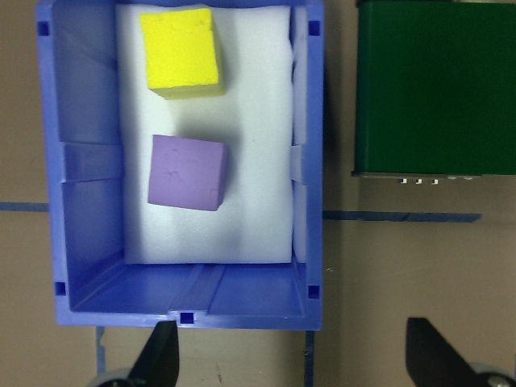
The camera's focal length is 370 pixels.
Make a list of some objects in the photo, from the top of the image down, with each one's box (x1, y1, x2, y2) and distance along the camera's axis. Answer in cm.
blue plastic bin: [37, 0, 324, 330], 31.4 cm
green box: [356, 0, 516, 176], 31.4 cm
white foam sheet: [117, 5, 293, 264], 37.0 cm
yellow cube: [140, 8, 224, 99], 30.5 cm
purple cube: [148, 135, 227, 211], 31.6 cm

